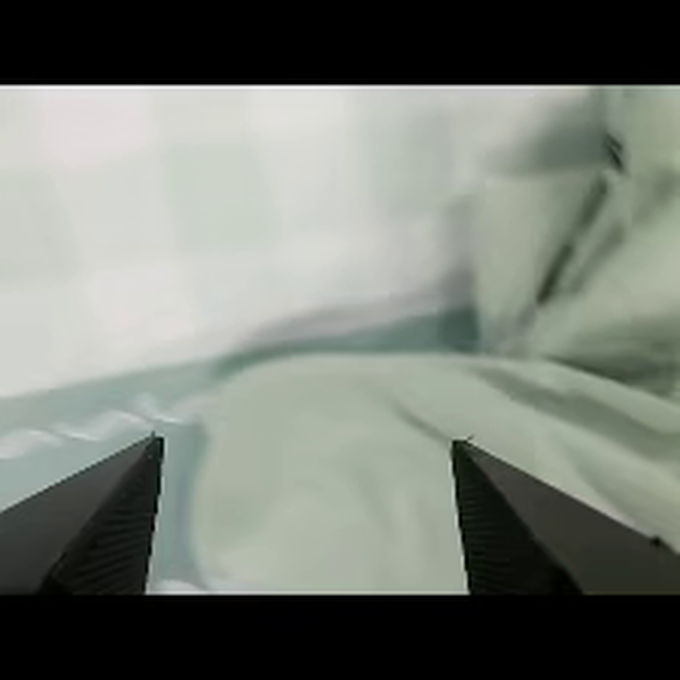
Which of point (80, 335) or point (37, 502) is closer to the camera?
point (37, 502)

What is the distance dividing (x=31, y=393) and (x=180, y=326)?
0.061 metres

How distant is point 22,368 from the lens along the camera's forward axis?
0.903ft

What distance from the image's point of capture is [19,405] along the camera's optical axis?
0.276m

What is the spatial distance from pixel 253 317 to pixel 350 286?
1.63 inches

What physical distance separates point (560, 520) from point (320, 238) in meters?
0.214

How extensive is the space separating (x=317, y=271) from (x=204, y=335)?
0.051 meters

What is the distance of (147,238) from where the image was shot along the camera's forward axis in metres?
0.276

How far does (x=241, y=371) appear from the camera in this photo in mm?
294

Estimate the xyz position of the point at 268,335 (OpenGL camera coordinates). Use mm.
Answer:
(-19, 7, -293)

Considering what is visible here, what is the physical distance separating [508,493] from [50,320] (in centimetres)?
22.0

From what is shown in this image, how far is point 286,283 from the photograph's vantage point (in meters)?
0.291

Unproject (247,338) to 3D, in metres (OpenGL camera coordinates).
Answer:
(-0.028, 0.005, -0.292)

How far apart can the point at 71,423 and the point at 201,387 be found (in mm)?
52

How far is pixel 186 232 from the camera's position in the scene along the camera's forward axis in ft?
0.915

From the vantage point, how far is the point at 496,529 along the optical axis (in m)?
0.098

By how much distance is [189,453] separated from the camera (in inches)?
11.47

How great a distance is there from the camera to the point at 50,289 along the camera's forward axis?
0.272 m

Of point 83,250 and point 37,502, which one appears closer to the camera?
point 37,502

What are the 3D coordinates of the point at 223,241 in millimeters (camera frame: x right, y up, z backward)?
(-36, 43, -282)
